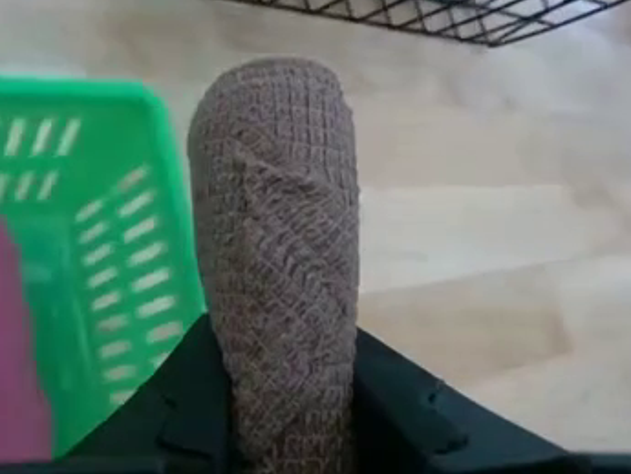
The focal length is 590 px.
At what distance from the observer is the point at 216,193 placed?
8.3 cm

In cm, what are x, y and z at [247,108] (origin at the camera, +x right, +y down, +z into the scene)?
(-1.0, -1.8, 8.4)

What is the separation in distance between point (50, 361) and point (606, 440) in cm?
29.7

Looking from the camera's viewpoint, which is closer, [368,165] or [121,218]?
[121,218]

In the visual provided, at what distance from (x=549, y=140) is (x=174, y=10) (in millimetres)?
260

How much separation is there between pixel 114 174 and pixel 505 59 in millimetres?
304

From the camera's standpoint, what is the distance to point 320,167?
0.08m

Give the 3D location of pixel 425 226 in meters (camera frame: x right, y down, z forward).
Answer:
(0.051, -0.005, 0.298)

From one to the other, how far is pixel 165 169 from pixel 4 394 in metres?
0.07

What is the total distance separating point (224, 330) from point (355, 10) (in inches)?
10.51

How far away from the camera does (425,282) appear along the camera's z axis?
286 millimetres

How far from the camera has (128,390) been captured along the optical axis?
0.16 metres

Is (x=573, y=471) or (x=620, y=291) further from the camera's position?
(x=620, y=291)

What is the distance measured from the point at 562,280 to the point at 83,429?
282 millimetres

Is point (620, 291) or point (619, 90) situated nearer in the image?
point (620, 291)

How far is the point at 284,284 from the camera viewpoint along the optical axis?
8.0cm

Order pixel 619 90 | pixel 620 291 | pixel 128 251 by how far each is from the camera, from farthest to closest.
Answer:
pixel 619 90 > pixel 620 291 > pixel 128 251

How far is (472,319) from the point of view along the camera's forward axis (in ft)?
0.98

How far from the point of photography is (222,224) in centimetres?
8.2

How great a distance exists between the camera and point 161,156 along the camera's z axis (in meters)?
0.15

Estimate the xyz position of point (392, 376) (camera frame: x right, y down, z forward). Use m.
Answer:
(0.010, 0.018, 0.080)

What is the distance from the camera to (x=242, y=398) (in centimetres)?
7.7

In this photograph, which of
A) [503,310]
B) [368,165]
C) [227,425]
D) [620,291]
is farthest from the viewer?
[620,291]
